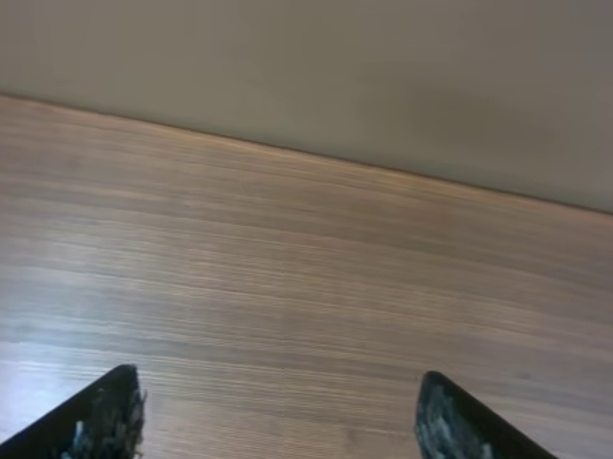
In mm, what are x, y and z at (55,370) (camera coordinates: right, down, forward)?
(-218, 122, 376)

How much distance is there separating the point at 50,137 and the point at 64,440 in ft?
1.64

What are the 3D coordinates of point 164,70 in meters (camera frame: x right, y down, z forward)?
(-0.143, -0.160, 0.445)

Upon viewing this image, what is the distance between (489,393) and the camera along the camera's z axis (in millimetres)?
428

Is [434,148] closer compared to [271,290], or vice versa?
[271,290]

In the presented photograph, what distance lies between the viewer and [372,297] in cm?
45.2

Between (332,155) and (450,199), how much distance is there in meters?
0.14

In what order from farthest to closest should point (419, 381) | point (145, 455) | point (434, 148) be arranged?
1. point (434, 148)
2. point (419, 381)
3. point (145, 455)

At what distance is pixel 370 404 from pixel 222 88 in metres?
0.34

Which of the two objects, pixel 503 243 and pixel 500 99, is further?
pixel 503 243

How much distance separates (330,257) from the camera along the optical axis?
0.47 m

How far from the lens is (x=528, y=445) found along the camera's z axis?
0.07 metres

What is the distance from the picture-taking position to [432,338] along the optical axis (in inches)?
17.45

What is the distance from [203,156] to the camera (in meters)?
0.49

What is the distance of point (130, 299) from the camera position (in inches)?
16.24

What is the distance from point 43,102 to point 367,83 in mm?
364

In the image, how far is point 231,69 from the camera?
17.11 inches

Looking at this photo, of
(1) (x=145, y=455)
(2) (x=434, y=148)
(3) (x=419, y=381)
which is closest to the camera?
(1) (x=145, y=455)

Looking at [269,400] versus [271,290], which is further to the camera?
[271,290]

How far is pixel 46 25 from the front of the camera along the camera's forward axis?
40.8cm

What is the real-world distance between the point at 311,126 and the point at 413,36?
0.15 meters

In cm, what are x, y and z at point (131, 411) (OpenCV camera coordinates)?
(-3.6, 3.7, 9.0)

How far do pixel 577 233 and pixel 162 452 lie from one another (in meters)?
0.50
